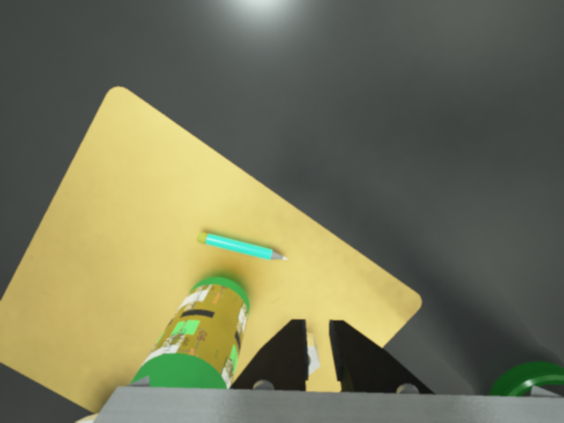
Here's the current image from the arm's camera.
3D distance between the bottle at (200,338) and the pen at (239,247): 4 inches
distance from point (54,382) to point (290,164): 14 inches
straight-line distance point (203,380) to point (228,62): 9 inches
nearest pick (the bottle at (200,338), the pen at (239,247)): The bottle
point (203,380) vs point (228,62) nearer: Point (203,380)
